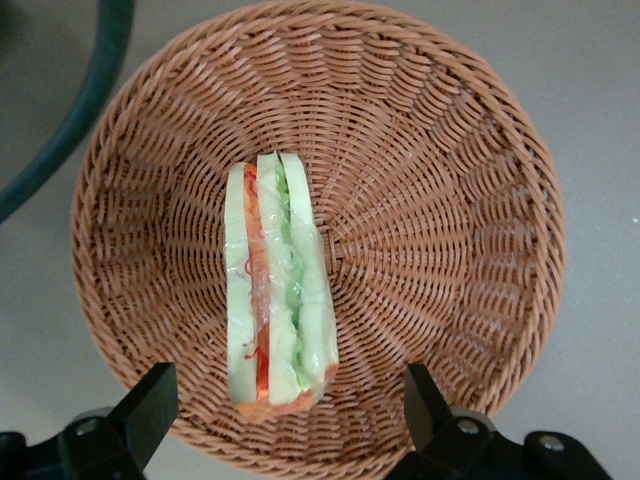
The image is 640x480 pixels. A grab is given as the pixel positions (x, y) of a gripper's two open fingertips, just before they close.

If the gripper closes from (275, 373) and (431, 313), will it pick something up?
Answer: No

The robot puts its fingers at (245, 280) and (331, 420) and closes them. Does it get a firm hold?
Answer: No

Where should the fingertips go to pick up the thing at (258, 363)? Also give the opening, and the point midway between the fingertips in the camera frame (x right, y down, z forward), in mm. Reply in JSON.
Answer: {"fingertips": [[218, 360], [355, 320]], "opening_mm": 73, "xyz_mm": [-19, 48, 192]}

